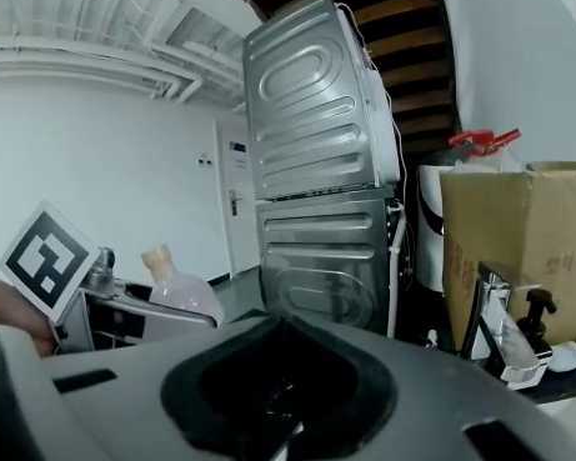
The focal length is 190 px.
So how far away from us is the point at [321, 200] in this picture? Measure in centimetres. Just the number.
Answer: 60.2
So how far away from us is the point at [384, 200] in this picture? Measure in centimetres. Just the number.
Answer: 49.9
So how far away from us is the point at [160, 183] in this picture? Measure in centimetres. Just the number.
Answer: 164.3
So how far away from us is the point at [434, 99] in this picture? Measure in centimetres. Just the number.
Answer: 121.0
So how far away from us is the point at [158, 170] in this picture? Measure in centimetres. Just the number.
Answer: 161.4
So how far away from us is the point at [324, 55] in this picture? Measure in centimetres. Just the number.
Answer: 49.0
